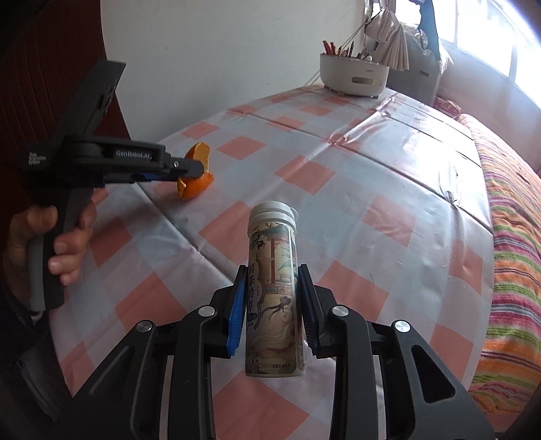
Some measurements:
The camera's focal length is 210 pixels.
Question: depth from camera for the point at (362, 202)
(Unit: millimetres) Answer in JSON.
Answer: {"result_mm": 211}

Question: Which one's further back, the point at (104, 220) or the point at (394, 290)? Answer in JSON.
Answer: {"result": "point at (104, 220)"}

Question: Work out whether the point at (293, 308) or the point at (168, 202) is the more distant one. Answer in JSON.
Answer: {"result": "point at (168, 202)"}

Question: Does the point at (420, 93) appear deeper in the image than the point at (377, 262)? Answer in JSON.
Answer: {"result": true}

Question: If I drew a straight line from the point at (362, 202) to the point at (293, 308), how long would it be (millimetres)? Answer in JSON.
Answer: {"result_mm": 160}

